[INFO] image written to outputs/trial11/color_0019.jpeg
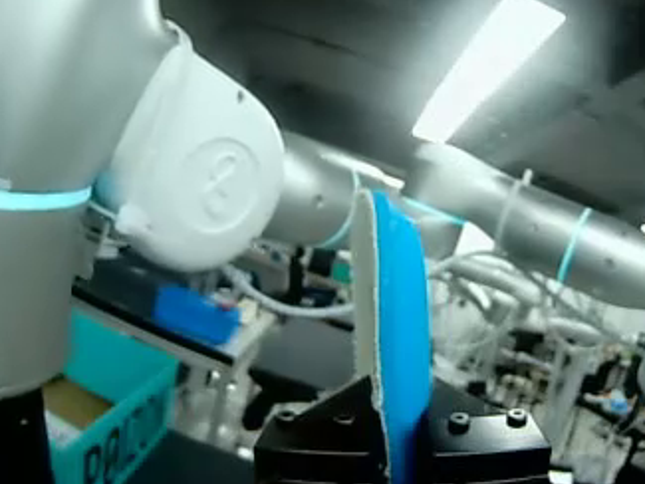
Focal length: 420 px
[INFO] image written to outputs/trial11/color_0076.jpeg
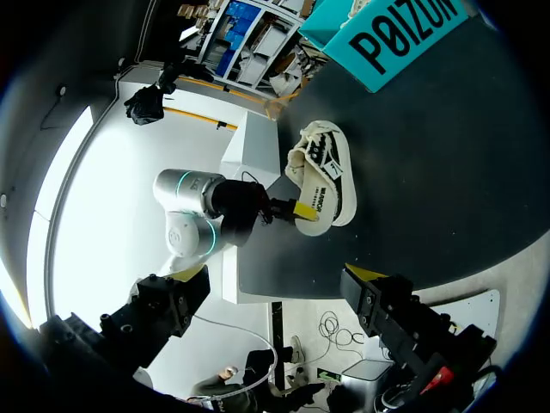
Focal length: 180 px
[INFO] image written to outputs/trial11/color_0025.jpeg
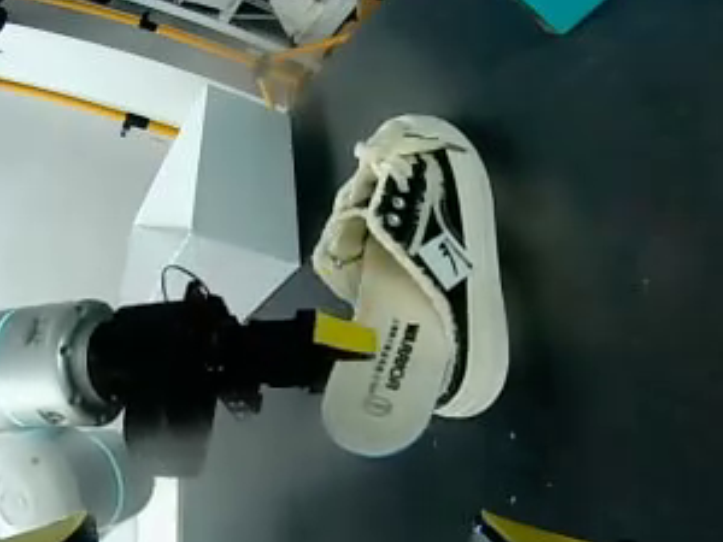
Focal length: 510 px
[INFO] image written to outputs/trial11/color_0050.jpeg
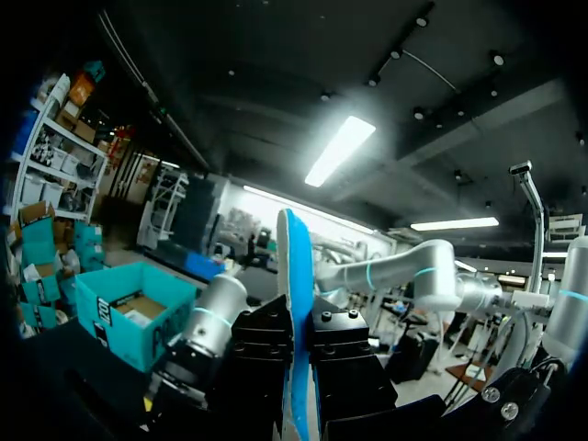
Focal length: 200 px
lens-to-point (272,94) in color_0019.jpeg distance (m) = 4.66
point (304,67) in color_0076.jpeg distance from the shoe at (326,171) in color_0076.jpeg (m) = 1.78
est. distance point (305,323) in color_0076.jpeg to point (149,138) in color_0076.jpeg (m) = 2.38
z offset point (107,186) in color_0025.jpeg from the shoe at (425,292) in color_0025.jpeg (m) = 1.47
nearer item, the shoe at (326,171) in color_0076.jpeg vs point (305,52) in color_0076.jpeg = shoe at (326,171) in color_0076.jpeg
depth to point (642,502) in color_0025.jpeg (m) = 0.22
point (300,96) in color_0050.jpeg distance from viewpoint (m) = 2.10
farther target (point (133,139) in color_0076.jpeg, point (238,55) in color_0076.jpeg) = point (238,55) in color_0076.jpeg
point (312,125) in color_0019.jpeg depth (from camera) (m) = 4.61
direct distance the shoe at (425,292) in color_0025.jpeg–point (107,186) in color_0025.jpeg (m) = 1.82
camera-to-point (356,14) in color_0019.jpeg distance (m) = 2.84
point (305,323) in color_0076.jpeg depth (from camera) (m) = 1.33
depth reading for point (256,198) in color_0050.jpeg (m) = 4.73
